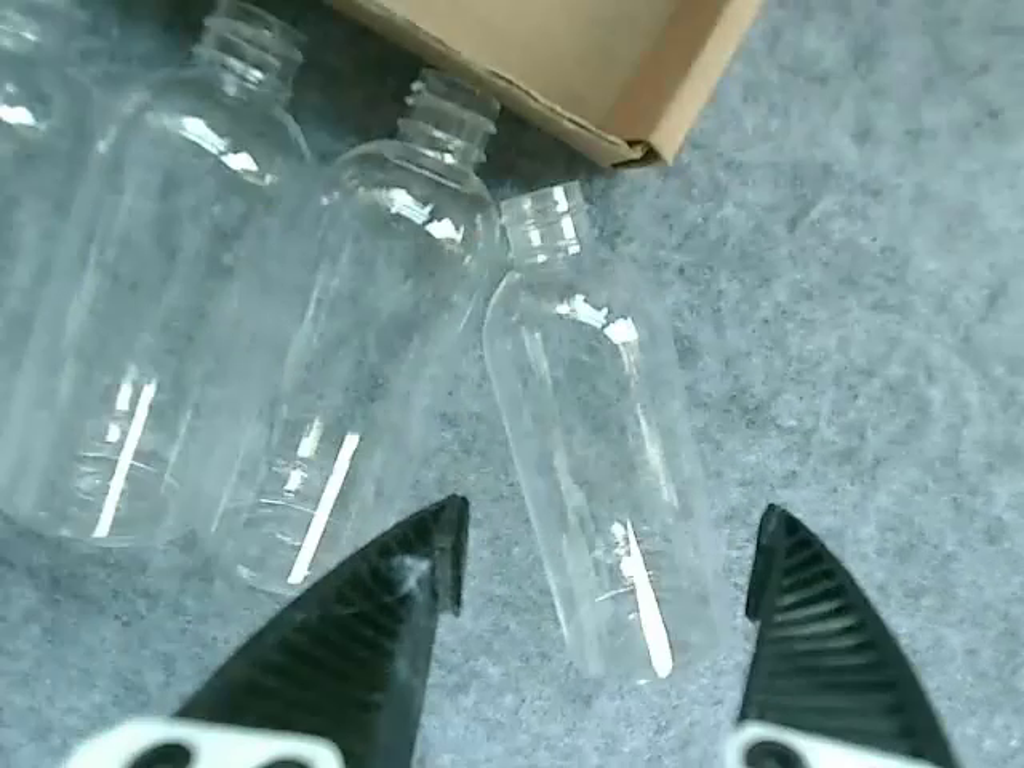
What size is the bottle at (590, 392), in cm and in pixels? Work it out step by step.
Actual size ≈ 14.0 cm
Opposite edges: (534, 192), (670, 674)
Size in the image = √((670 - 534)² + (674 - 192)²) = 501 px
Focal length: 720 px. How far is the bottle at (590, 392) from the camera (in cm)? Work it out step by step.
Depth = focal length · actual size / size in the image = 720 · 14.0 / 501 = 20.1 cm
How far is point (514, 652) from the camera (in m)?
0.203
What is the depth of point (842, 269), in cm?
18.5
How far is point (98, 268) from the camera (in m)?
0.170
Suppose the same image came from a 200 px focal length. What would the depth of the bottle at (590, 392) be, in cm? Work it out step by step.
Depth = focal length · actual size / size in the image = 200 · 14.0 / 501 = 5.6 cm
